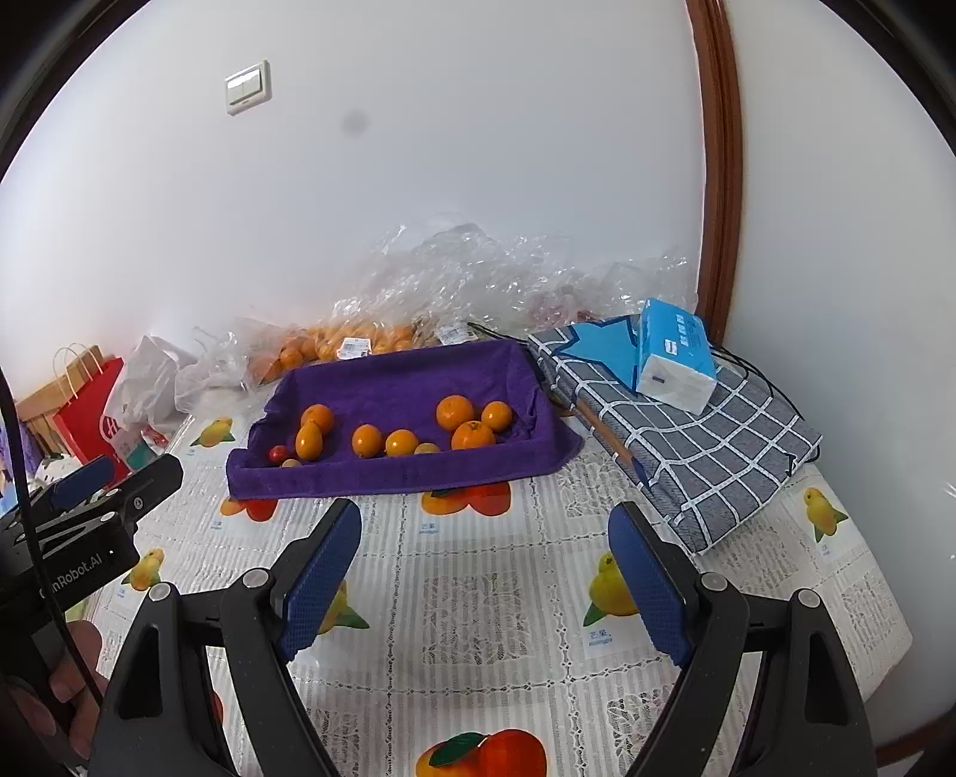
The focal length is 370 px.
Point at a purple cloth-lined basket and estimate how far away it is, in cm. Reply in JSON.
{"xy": [393, 392], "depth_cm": 47.6}
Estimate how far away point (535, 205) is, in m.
0.53
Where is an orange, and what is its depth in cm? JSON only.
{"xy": [453, 411], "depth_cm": 39.0}
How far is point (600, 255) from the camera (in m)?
0.58
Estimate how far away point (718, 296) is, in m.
0.58
